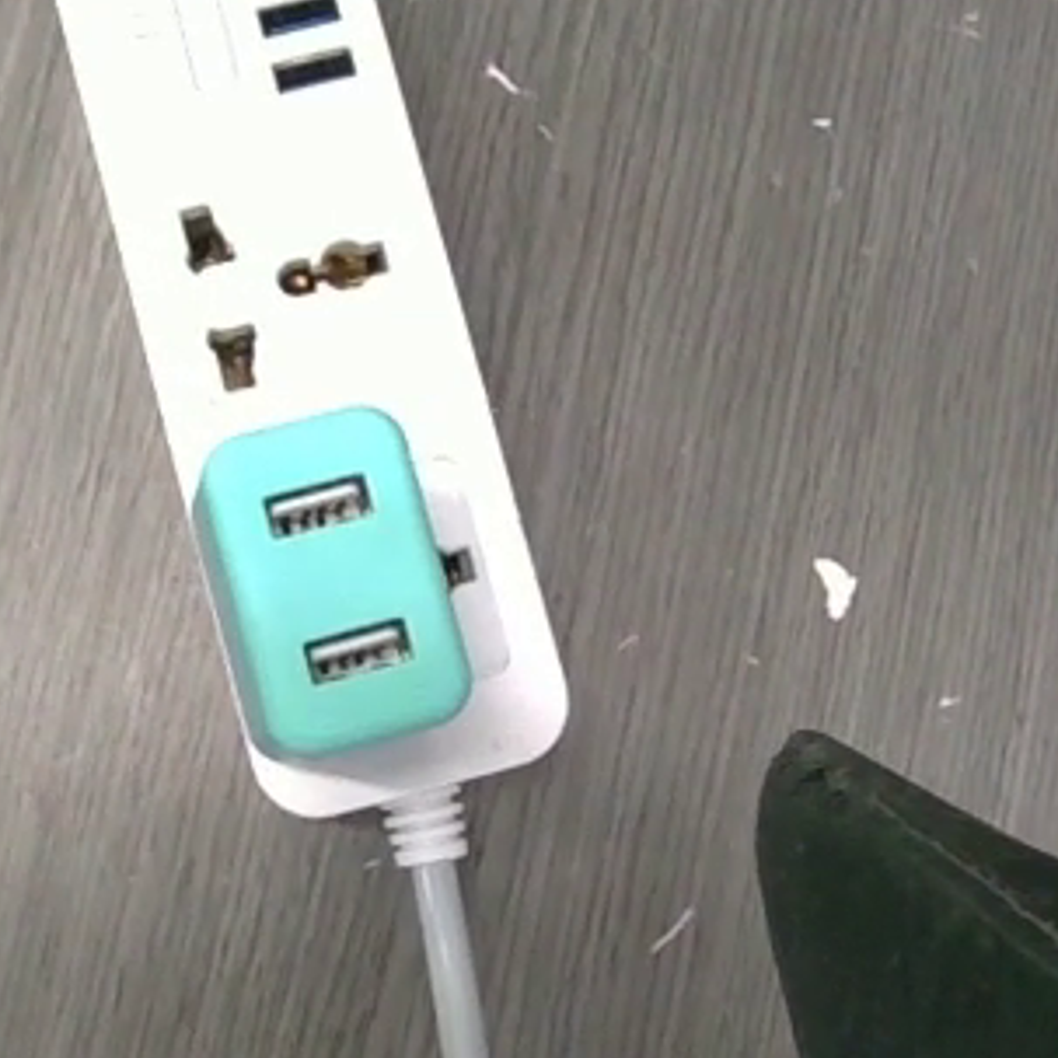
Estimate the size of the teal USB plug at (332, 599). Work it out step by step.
True span ≈ 4.0 cm
Opposite edges: (285, 423), (371, 744)
Span in pixels = √((371 - 285)² + (744 - 423)²) = 332 px
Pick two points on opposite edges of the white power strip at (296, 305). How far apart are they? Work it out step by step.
True span ≈ 4.8 cm
Opposite edges: (144, 347), (447, 265)
Span in pixels = √((447 - 144)² + (347 - 265)²) = 314 px
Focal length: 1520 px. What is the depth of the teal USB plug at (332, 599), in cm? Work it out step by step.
Distance = focal length · true span / span in pixels = 1520 · 4.0 / 332 = 18.3 cm
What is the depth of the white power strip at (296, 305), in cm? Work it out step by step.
Distance = focal length · true span / span in pixels = 1520 · 4.8 / 314 = 23.2 cm
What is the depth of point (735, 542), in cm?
25.9
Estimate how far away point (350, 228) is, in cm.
23.3
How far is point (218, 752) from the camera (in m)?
0.253
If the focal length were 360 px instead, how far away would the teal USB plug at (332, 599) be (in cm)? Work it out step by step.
Distance = focal length · true span / span in pixels = 360 · 4.0 / 332 = 4.3 cm
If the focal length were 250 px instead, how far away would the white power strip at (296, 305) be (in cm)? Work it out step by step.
Distance = focal length · true span / span in pixels = 250 · 4.8 / 314 = 3.8 cm
